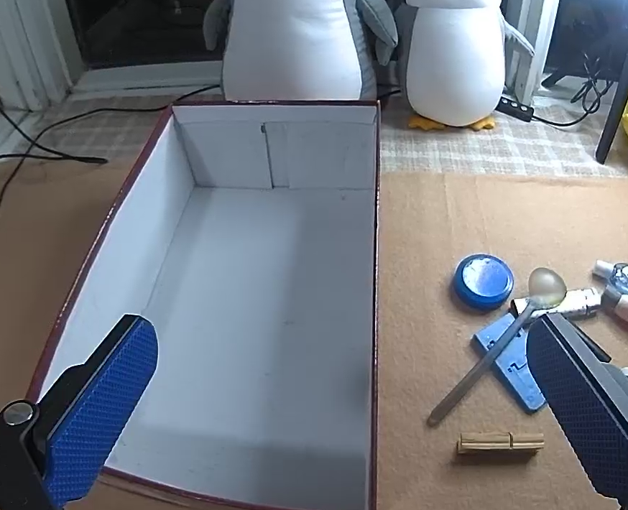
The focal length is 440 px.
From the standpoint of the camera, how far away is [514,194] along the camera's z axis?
41.3 centimetres

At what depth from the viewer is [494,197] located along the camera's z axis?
16.19 inches

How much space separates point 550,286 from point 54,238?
474 millimetres

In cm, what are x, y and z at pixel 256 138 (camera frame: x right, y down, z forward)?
(-5.3, -10.5, 38.8)

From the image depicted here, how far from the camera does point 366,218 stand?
403 millimetres

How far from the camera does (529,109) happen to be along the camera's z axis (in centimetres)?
49.4

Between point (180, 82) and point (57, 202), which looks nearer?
point (57, 202)

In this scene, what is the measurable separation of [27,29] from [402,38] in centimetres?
53.6

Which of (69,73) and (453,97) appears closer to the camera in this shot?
(453,97)

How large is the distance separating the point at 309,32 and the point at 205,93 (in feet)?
0.741

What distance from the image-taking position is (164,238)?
1.256 ft

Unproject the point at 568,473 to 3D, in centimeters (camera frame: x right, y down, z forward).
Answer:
(17.0, 16.1, 24.4)

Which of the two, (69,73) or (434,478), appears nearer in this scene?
(434,478)

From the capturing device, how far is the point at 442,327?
32.9cm

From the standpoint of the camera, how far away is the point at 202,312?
1.144 feet

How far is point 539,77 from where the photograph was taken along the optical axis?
50.1 cm

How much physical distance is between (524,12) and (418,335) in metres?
0.409

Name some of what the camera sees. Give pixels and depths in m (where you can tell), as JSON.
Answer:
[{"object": "clothespin", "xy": [500, 444], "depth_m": 0.257}, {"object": "open box", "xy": [238, 498]}, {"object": "blue phone stand", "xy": [517, 376]}, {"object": "blue lid", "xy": [483, 280], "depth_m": 0.338}]
